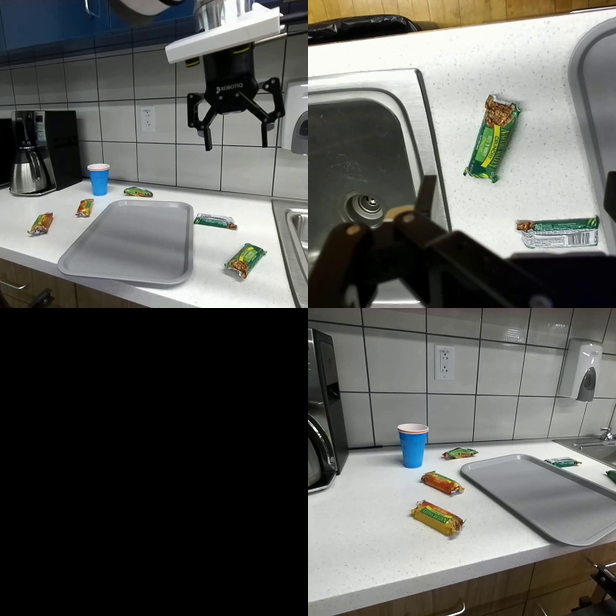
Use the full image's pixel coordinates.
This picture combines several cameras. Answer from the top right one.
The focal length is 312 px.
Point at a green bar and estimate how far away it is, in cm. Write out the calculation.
Position in the image: (492, 141)
Endpoints: (479, 178), (505, 101)
Size in the image = sqrt((505 - 479)**2 + (178 - 101)**2) = 81 px
True size ~ 11.9 cm
Depth = focal length * true size / size in the image = 312 * 11.9 / 81 = 45.8 cm
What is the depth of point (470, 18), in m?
1.237
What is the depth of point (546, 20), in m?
0.378
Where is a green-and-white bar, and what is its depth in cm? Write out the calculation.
Position in the image: (563, 233)
Endpoints: (521, 235), (597, 231)
Size in the image = sqrt((597 - 521)**2 + (235 - 231)**2) = 76 px
True size ~ 11.6 cm
Depth = focal length * true size / size in the image = 312 * 11.6 / 76 = 47.6 cm
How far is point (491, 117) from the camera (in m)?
0.416
